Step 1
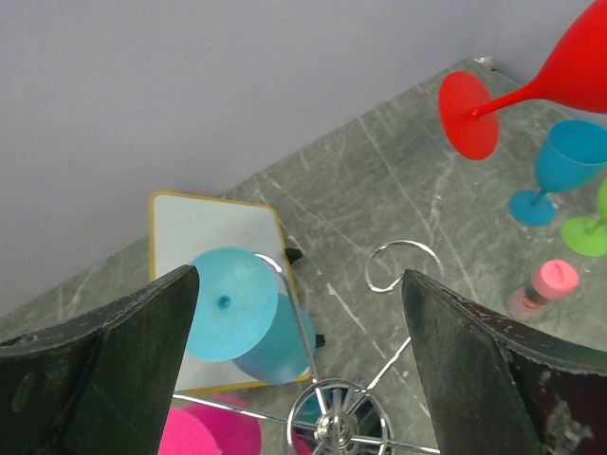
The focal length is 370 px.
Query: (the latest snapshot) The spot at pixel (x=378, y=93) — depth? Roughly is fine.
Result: Around 0.77 m
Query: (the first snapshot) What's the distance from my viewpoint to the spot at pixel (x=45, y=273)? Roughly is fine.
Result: Around 0.61 m
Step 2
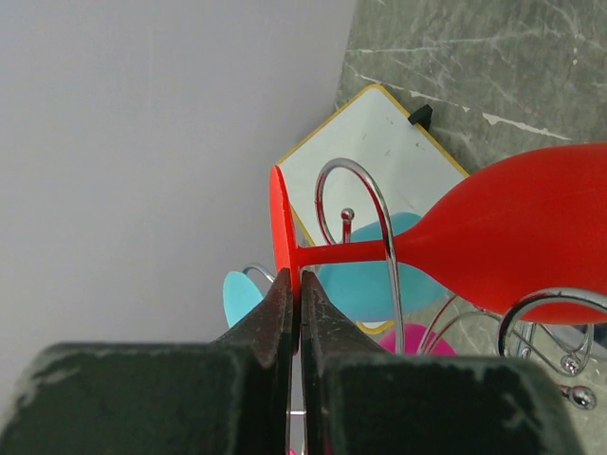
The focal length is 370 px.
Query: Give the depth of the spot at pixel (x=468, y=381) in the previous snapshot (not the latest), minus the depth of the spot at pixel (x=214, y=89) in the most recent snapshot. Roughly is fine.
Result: -0.44 m
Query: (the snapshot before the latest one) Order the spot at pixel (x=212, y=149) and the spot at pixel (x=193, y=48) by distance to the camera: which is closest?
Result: The spot at pixel (x=193, y=48)
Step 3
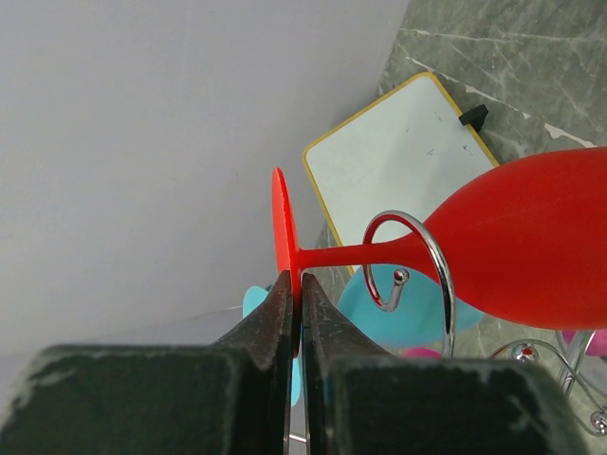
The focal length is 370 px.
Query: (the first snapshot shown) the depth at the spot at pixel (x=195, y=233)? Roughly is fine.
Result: Around 0.55 m
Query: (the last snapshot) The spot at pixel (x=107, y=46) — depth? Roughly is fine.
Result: Around 0.40 m
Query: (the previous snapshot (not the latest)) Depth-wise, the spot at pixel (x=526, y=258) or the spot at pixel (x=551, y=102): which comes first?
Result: The spot at pixel (x=526, y=258)
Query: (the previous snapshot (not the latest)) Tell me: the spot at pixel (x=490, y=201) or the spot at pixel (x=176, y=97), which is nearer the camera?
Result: The spot at pixel (x=490, y=201)
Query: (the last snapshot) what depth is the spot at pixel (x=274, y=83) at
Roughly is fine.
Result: Around 0.52 m
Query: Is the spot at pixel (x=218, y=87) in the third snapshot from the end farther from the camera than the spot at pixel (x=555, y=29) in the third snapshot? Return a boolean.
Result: True
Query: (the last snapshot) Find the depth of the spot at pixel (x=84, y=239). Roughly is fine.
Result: Around 0.53 m
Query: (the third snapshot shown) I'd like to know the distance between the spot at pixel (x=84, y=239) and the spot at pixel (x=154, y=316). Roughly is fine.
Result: Around 0.22 m
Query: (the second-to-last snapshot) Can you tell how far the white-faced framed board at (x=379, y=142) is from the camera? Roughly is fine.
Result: Around 0.51 m
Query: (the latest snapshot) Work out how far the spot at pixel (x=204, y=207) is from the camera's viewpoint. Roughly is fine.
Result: Around 0.60 m
